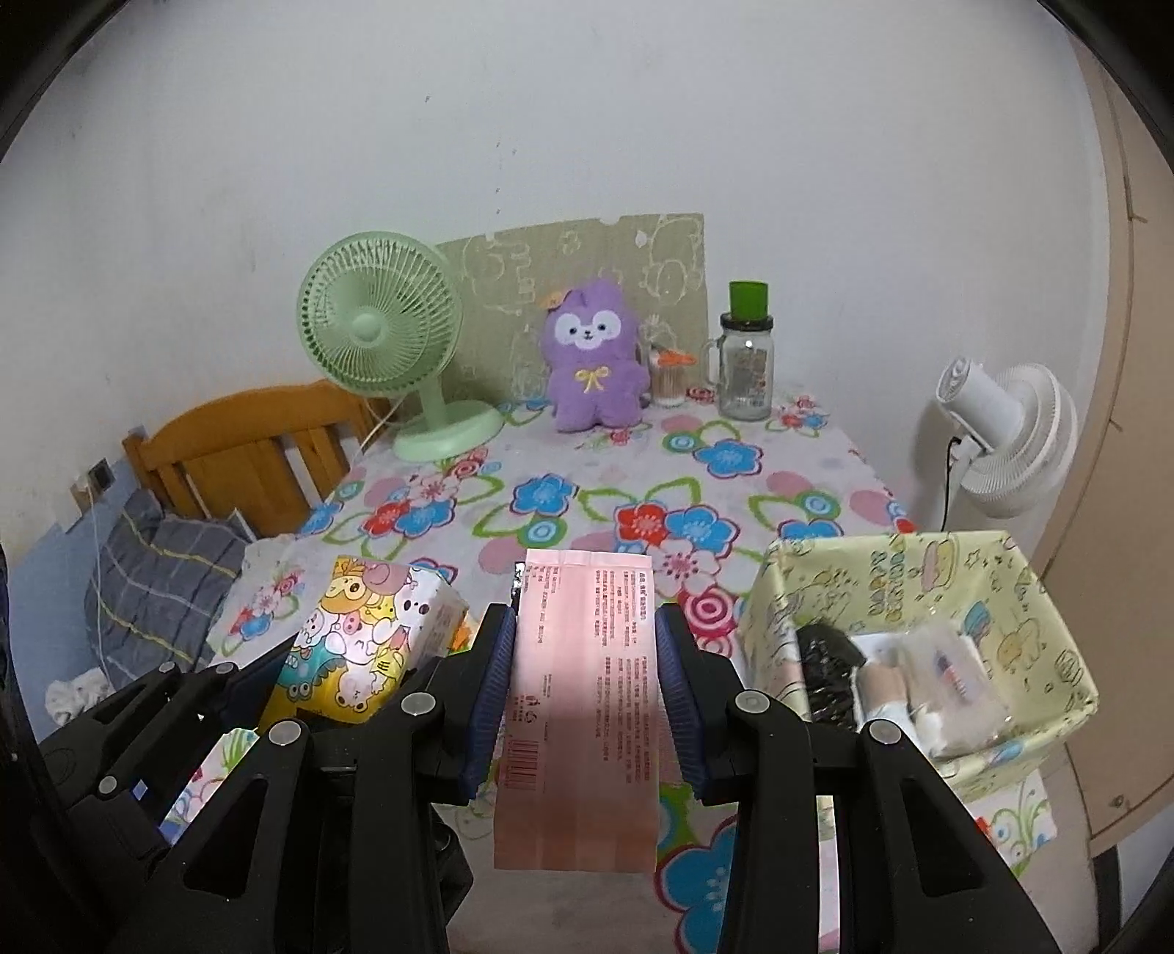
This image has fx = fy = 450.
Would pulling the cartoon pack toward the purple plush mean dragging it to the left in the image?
No.
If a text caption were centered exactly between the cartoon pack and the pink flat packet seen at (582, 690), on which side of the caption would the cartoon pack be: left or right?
Left.
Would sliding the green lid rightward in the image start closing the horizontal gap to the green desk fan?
No.
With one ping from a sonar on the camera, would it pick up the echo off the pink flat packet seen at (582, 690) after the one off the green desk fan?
No.
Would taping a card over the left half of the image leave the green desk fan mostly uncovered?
No.
